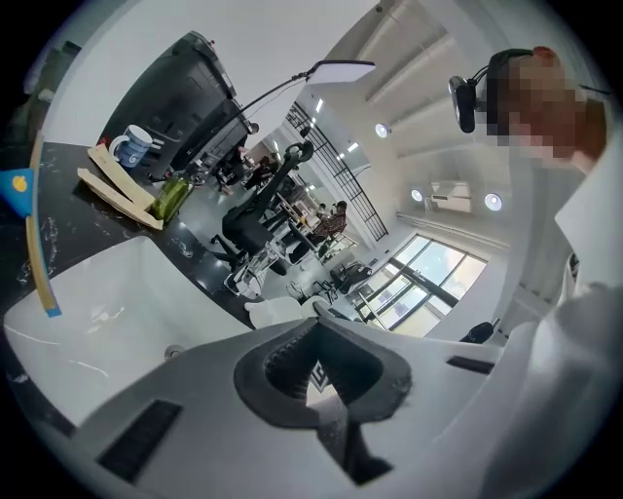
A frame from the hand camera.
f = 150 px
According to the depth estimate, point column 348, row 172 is 5.20 m from the camera.
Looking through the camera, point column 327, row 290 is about 3.24 m away.
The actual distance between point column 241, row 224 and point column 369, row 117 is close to 5.77 m.
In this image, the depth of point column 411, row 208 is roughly 5.65 m.
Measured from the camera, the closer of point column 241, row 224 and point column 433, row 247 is point column 241, row 224.
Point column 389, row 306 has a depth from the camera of 4.25 m.
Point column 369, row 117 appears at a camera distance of 3.91 m.
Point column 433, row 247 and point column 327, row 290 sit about 4.30 m from each other.
